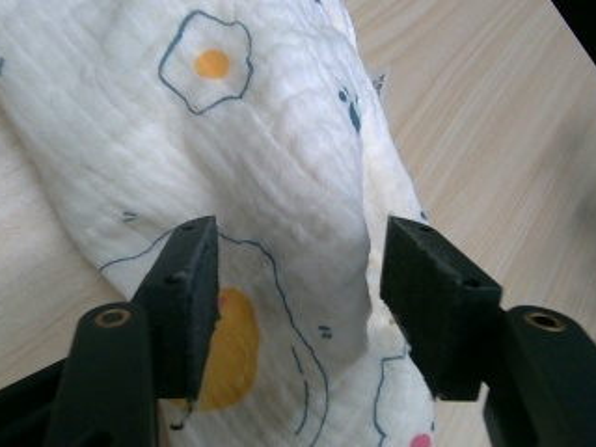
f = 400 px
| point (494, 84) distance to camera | 25.0 centimetres. |
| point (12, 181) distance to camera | 11.2 centimetres. |
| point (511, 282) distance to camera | 21.2 centimetres. |
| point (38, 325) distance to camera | 10.7 centimetres. |
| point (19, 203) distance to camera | 11.1 centimetres. |
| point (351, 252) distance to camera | 8.3 centimetres. |
